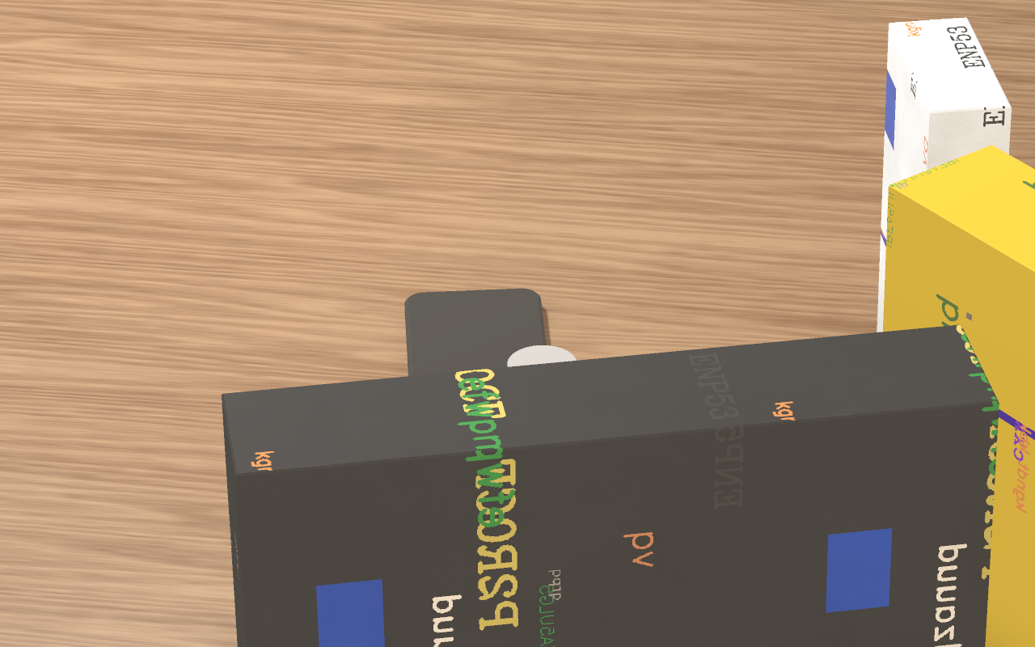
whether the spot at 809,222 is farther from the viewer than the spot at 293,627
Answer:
Yes.
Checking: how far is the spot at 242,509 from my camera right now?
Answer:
About 1.46 m.
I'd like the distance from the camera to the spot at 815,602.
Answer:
About 1.52 m.
